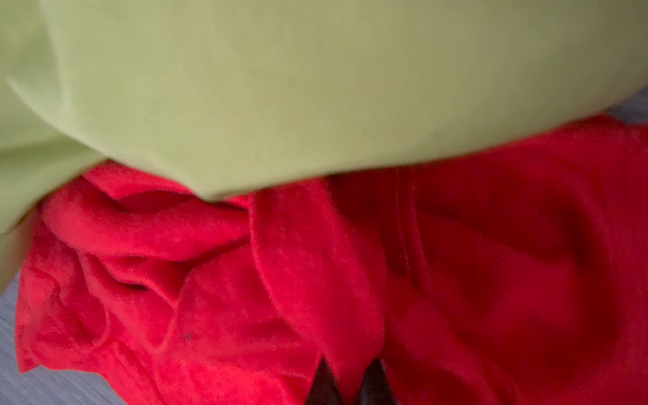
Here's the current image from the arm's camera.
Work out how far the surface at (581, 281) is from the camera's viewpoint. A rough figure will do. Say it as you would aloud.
Ten centimetres.

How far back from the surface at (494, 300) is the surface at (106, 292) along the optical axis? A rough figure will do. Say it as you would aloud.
Three centimetres.

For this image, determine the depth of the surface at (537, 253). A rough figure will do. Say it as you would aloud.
Eleven centimetres.

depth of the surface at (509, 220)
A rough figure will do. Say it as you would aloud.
Eleven centimetres.

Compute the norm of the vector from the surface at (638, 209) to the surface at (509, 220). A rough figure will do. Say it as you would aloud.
Three centimetres.

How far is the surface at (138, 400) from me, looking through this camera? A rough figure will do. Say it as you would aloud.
Seventeen centimetres.

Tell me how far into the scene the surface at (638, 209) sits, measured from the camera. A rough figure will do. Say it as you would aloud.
Ten centimetres.

